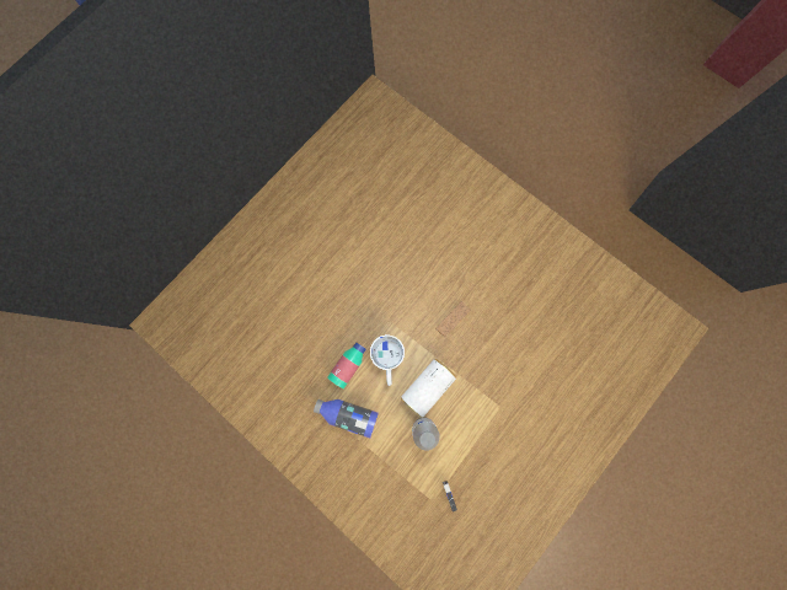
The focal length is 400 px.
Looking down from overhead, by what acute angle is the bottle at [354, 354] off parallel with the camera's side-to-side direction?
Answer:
Approximately 56 degrees.
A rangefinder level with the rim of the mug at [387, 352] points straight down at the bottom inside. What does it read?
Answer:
Approximately 8 cm.
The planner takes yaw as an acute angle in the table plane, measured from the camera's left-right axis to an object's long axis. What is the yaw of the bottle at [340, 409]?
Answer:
Approximately 18 degrees.
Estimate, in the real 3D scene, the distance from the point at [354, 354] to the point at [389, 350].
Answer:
Approximately 9 cm.
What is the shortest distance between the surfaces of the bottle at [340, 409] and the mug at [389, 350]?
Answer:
Approximately 7 cm.
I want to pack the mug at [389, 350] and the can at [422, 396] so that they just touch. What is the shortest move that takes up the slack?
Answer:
Approximately 3 cm.
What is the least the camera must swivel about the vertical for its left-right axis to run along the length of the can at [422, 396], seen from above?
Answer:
Approximately 48 degrees.
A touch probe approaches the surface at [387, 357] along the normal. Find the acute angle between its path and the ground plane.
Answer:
Approximately 89 degrees.
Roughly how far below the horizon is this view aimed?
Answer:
Approximately 80 degrees.
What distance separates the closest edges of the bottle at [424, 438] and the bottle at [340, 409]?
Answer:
Approximately 8 cm.
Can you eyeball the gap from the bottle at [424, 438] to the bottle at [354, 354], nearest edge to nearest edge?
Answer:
Approximately 18 cm.
